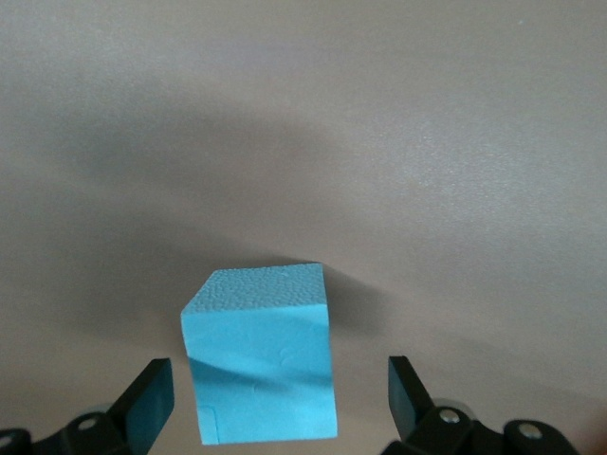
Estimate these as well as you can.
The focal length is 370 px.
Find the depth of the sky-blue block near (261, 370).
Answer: 141 millimetres
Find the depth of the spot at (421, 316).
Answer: 204 millimetres
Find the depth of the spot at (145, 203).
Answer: 192 millimetres
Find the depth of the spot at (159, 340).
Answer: 208 millimetres
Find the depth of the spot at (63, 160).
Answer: 188 millimetres
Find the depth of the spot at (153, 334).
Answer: 207 millimetres
